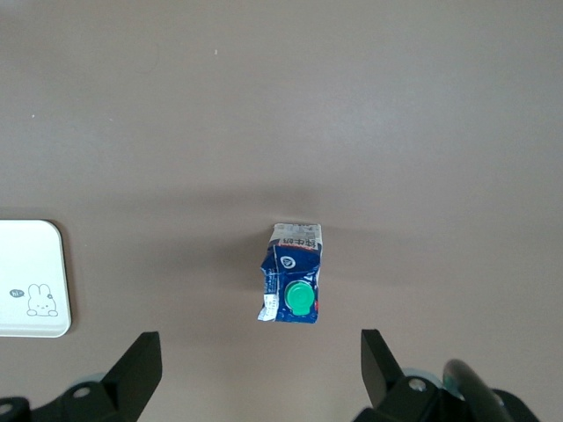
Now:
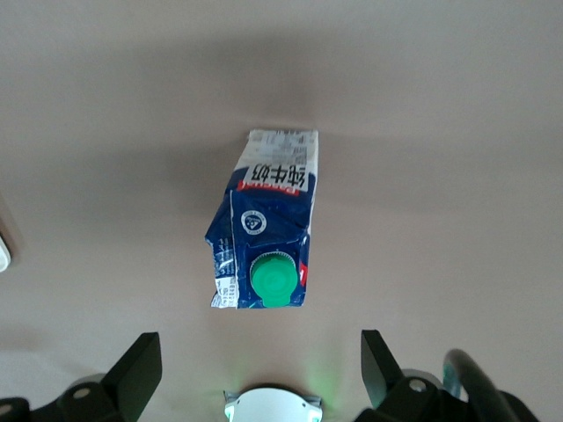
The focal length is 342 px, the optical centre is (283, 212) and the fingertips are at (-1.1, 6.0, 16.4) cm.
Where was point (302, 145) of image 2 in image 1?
[311, 231]
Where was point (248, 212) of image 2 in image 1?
[284, 256]
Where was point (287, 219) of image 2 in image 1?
[307, 261]
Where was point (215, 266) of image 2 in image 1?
[265, 286]
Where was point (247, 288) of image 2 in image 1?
[283, 302]
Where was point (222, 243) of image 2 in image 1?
[270, 271]
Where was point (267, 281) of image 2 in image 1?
[296, 297]
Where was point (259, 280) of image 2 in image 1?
[291, 295]
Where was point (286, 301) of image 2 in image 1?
[307, 311]
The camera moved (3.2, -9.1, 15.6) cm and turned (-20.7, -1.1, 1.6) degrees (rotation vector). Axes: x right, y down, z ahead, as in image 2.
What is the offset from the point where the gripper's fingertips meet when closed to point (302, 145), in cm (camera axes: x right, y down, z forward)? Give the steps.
Same point in image 1: (311, 231)
Lens distortion: small
Without the rotation = (311, 231) rotated by (20.7, 1.1, -1.6) degrees = (318, 103)
Shift in y = 103 - 145 = -42 px
Pixels from centre = 103 - 212 = -109 px
Depth = (focal length * move down - pixels from centre * move ahead) / shift = (342 * (-9.1) - (-109) * 15.6) / (-42) = (-3112.2 - (-1700.4)) / (-42) = -1411.8 / (-42) = 33.6 cm
Right of the camera = (x - centre x) * depth / focal length = (302 - 283) * 33.6 / 342 = 1.9 cm
Down from the camera = (y - centre y) * depth / focal length = (145 - 212) * 33.6 / 342 = -6.6 cm
From the fingertips = (right, down, depth) - fingertips = (1.9, -6.6, 33.6) - (-1.1, 6.0, 16.4) = (3.0, -12.6, 17.2) cm
Between the fingers? no
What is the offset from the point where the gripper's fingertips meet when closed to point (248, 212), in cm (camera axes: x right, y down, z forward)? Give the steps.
Same point in image 1: (284, 256)
Lens distortion: small
Without the rotation = (284, 256) rotated by (20.7, 1.1, -1.6) degrees = (290, 131)
Shift in y = 131 - 212 = -81 px
Pixels from centre = 131 - 212 = -81 px
Depth = (focal length * move down - pixels from centre * move ahead) / shift = (342 * (-9.1) - (-81) * 15.6) / (-81) = (-3112.2 - (-1263.6)) / (-81) = -1848.6 / (-81) = 22.8 cm
Right of the camera = (x - centre x) * depth / focal length = (248 - 283) * 22.8 / 342 = -2.3 cm
Down from the camera = (y - centre y) * depth / focal length = (212 - 212) * 22.8 / 342 = 0.0 cm
From the fingertips = (right, down, depth) - fingertips = (-2.3, 0.0, 22.8) - (-1.1, 6.0, 16.4) = (-1.2, -6.0, 6.4) cm
Between the fingers? no
